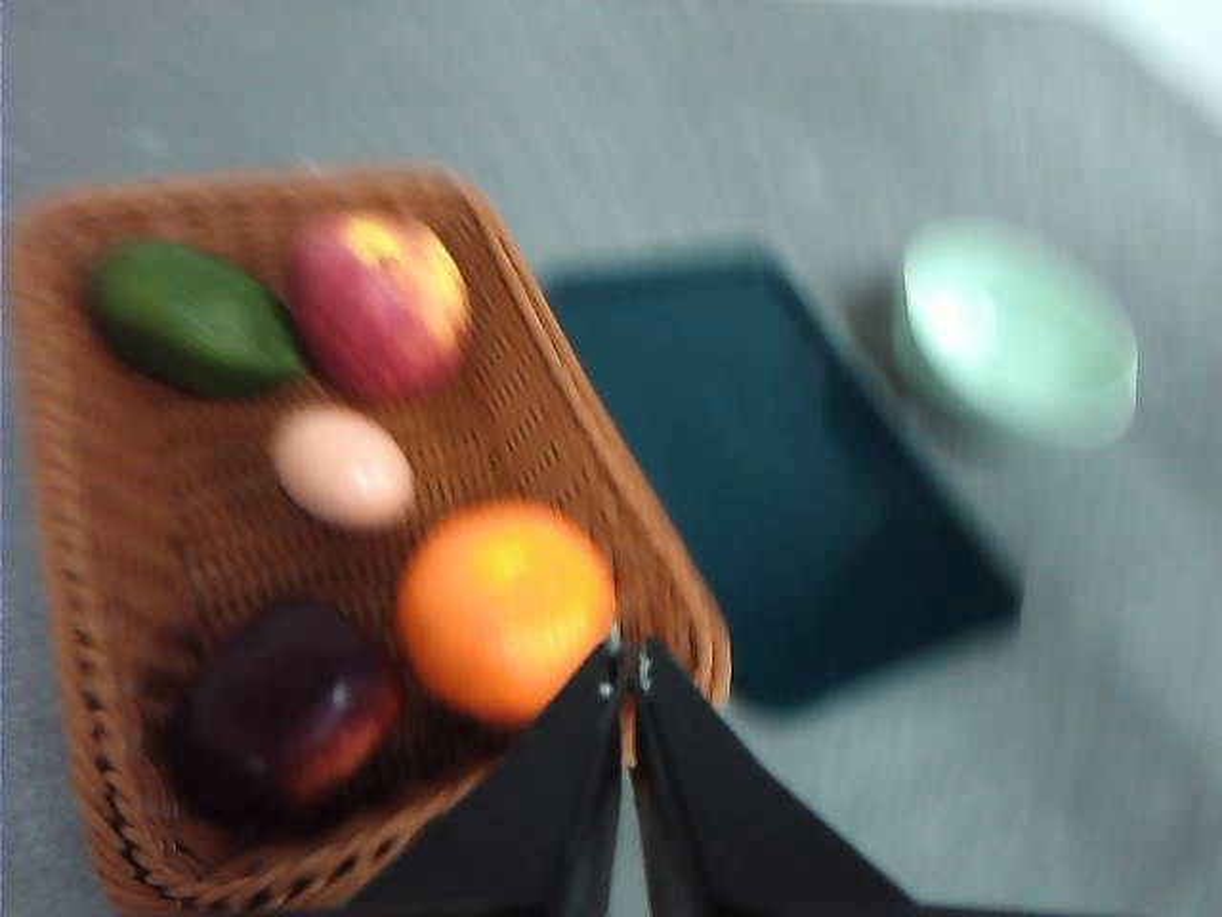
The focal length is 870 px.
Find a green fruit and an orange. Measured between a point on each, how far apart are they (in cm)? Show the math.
Green fruit: at (180, 314), depth ≈ 33.7 cm
Orange: at (506, 591), depth ≈ 29.2 cm
Difference in the image plane ≈ 16.6 cm
Depth difference = 33.7 − 29.2 = 4.5 cm
Distance = √(difference in the image plane² + depth difference²) = √(16.6² + 4.5²) = 17.2 cm
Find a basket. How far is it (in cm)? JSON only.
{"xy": [172, 533], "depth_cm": 33.5}
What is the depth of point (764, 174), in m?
0.597
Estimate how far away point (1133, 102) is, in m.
0.833
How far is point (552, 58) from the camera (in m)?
0.615
